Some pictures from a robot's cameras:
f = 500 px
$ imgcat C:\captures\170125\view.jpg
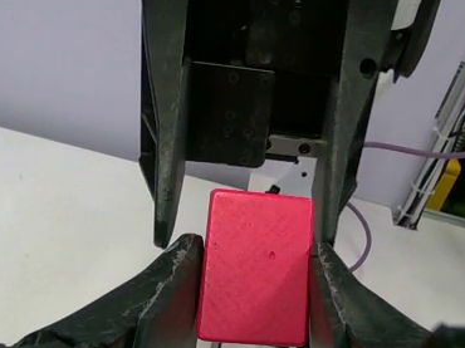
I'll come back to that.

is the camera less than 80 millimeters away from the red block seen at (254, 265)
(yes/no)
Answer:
No.
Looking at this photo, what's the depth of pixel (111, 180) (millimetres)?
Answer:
That's 813 millimeters.
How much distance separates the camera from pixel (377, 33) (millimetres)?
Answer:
Estimated at 194 millimeters.
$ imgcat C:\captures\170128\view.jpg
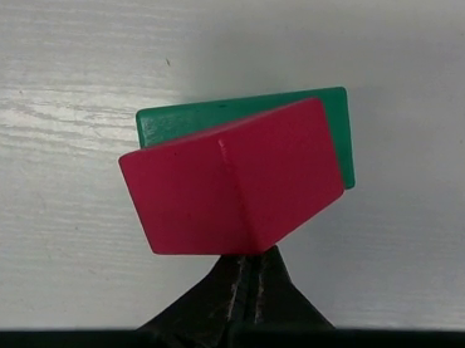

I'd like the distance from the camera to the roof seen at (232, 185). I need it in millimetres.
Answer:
That's 114 millimeters.
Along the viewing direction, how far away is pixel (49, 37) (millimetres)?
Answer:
Pixel (49, 37) sits about 206 millimeters away.
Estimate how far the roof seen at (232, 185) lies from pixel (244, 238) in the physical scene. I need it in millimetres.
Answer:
They're about 14 millimeters apart.
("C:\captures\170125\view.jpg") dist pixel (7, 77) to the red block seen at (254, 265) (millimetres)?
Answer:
Approximately 854 millimeters.
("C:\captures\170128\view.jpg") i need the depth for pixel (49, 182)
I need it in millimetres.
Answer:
It's about 215 millimeters away.
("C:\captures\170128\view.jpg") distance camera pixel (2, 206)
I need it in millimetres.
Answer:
That's 215 millimeters.
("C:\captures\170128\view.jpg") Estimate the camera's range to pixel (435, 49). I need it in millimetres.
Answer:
Roughly 212 millimeters.
